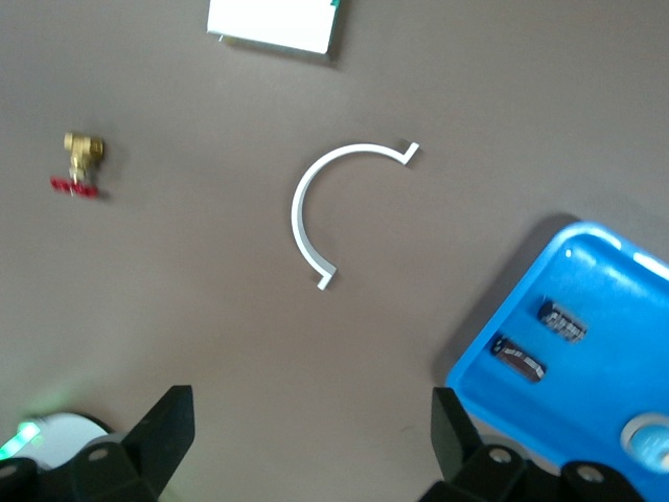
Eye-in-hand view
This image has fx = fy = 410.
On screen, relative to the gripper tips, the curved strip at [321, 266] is higher.
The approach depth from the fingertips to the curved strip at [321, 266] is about 13 inches.
